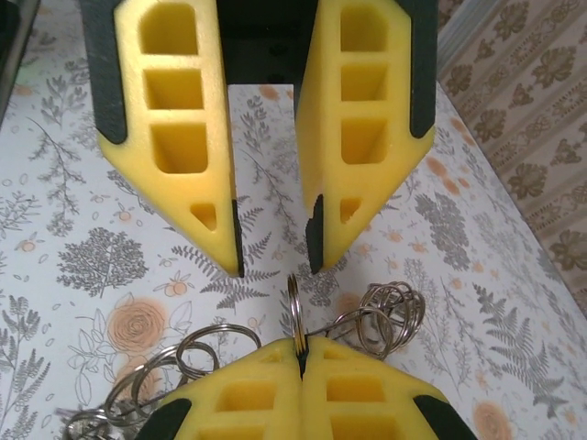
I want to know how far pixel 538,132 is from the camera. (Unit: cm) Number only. 62.1
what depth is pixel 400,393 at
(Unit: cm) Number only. 6.4
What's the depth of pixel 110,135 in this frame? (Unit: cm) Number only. 7.1
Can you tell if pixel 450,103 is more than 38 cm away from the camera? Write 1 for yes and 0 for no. 1
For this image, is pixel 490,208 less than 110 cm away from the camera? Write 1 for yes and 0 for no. 1
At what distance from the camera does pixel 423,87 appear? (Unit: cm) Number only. 7.8
